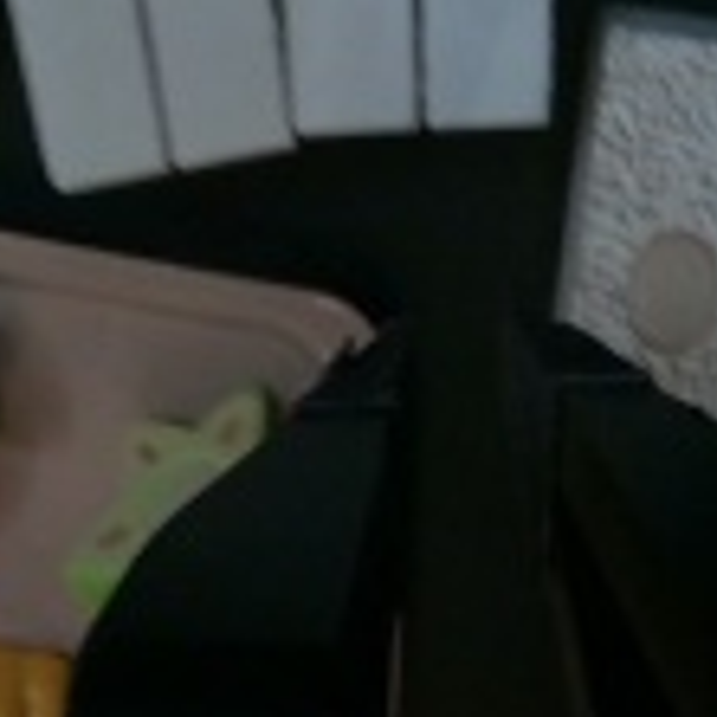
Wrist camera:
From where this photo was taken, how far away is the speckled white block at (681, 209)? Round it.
It's about 7 inches away.
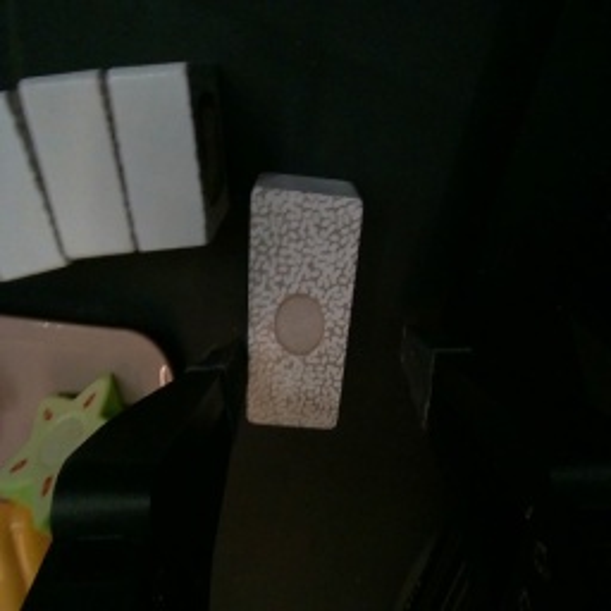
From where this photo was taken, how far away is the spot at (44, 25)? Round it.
It's about 5 inches away.
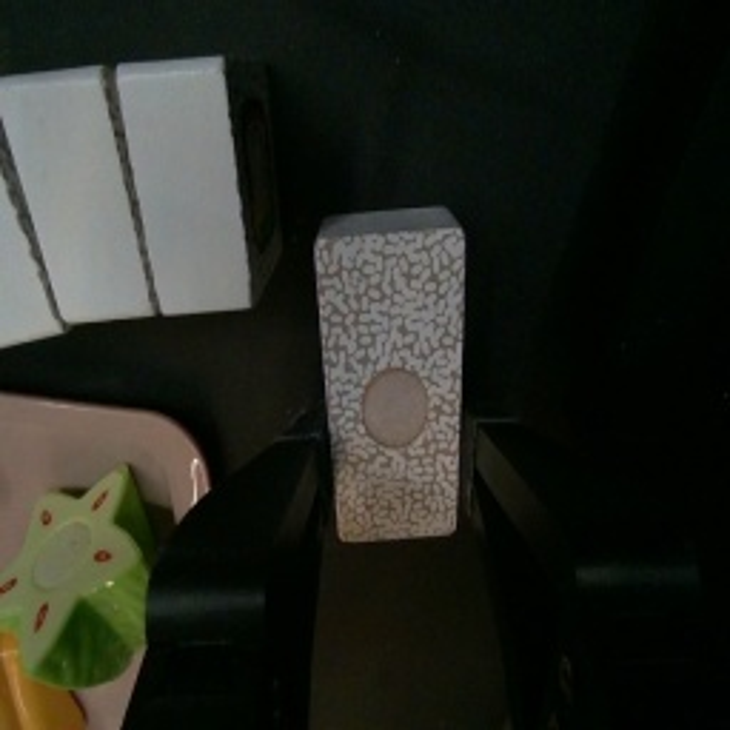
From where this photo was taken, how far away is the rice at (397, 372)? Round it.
It's about 5 inches away.
